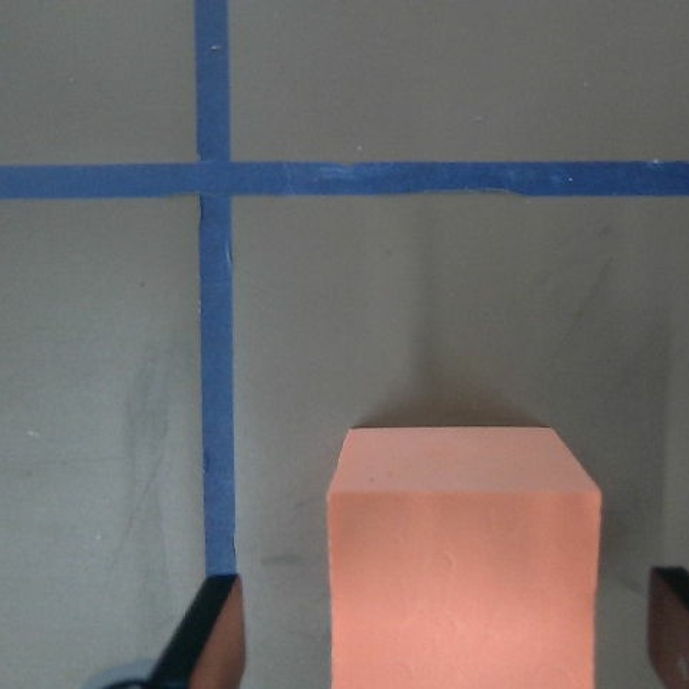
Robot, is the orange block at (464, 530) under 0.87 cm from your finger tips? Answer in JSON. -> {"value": false}
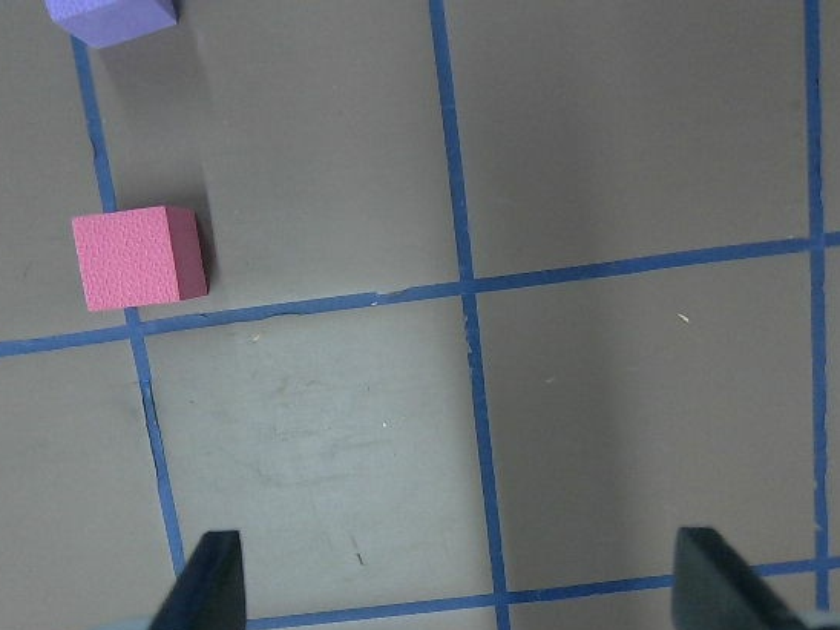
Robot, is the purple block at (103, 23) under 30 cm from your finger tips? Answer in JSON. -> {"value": false}
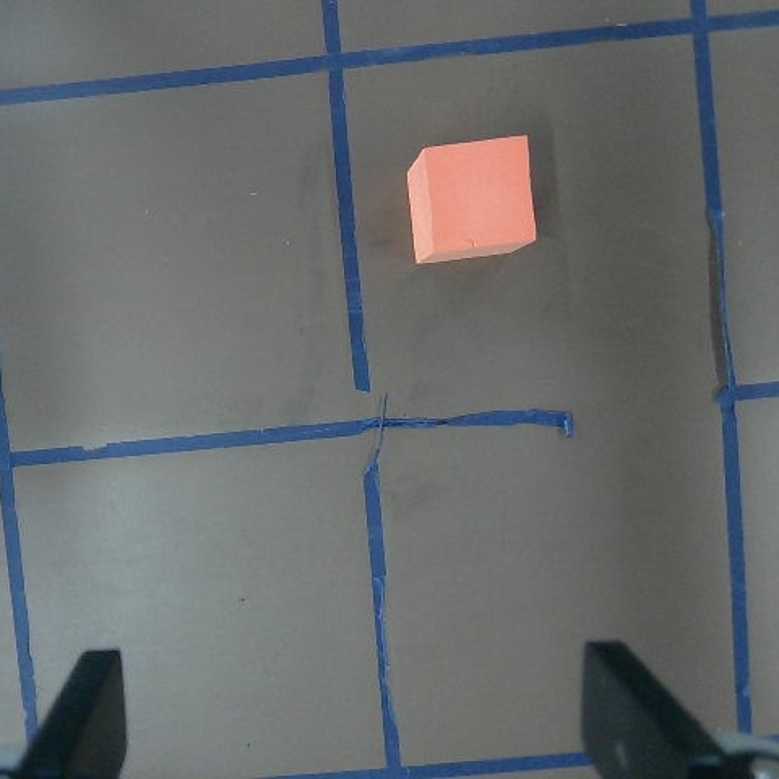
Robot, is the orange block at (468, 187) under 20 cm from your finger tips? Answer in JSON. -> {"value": false}
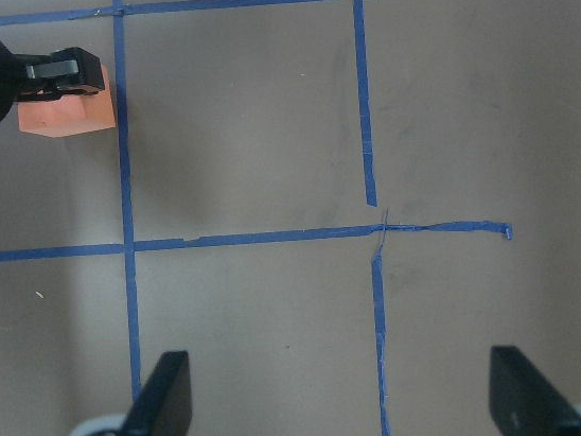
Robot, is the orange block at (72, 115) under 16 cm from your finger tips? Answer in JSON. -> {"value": false}
